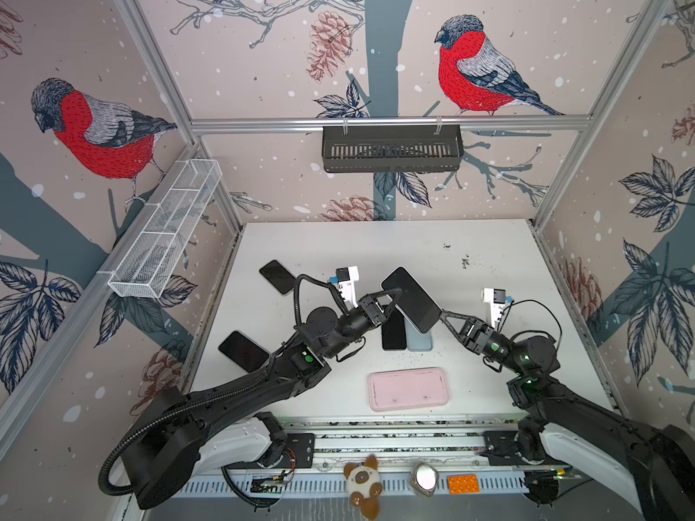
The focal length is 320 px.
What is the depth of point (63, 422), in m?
0.583
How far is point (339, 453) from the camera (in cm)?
75.5
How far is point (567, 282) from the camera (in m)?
1.110
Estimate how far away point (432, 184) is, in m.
1.174
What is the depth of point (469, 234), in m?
1.226
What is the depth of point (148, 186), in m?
0.824
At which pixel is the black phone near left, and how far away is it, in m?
(241, 344), 0.924 m
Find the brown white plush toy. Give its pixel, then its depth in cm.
(365, 487), 67.3 cm
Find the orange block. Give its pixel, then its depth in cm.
(458, 484), 69.4 cm
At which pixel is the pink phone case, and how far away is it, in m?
(420, 387), 0.808 m
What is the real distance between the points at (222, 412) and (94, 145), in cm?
62.0
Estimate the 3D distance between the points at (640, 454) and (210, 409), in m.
0.596
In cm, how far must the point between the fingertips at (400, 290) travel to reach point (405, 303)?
3.3
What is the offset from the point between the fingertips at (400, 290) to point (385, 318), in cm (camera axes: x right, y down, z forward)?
-3.6, 5.2, -4.9
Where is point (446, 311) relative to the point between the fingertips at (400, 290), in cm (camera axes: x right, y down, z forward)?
10.4, 4.8, 0.8
